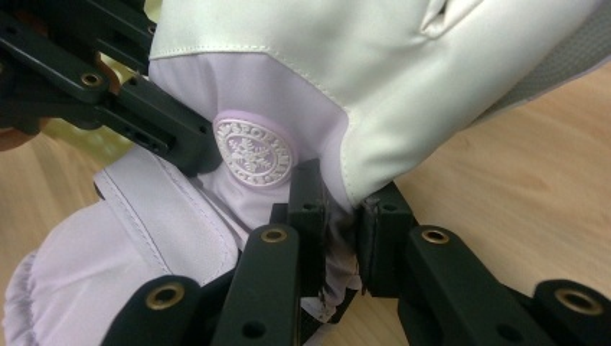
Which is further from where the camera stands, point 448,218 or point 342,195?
point 448,218

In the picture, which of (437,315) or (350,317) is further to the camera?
(350,317)

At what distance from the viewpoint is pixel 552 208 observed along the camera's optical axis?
0.612 feet

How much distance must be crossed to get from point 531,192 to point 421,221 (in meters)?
0.07

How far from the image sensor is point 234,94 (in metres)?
0.09

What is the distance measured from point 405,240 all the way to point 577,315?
3.4 centimetres

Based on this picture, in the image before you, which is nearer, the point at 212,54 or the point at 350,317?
the point at 212,54

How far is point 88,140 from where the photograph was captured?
0.24 meters

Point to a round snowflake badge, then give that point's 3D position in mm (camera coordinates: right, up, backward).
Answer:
(254, 153), at (-15, 6, -95)

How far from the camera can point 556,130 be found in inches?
8.25

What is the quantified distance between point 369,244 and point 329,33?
0.05 meters

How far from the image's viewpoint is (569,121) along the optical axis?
0.21 meters

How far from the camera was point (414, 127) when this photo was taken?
7.3 cm

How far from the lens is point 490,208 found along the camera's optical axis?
0.20 meters

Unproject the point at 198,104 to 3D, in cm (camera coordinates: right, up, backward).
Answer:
(-3.2, 2.1, -9.6)

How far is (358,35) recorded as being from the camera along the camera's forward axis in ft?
0.23

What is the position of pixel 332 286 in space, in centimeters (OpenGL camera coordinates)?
(0.8, -3.4, -9.5)

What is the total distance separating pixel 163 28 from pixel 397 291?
0.10 m
